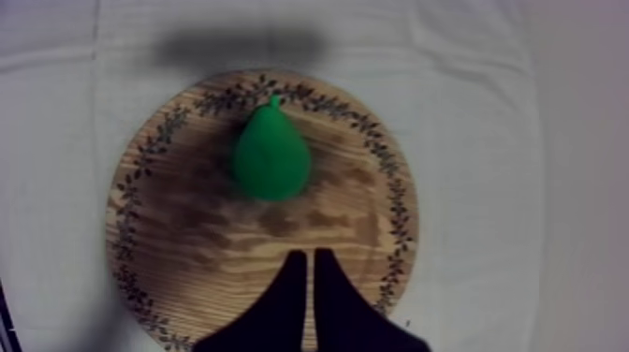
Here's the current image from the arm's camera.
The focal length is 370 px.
| camera depth of the round wooden board | 309 mm |
| the pear grasp width | 62 mm |
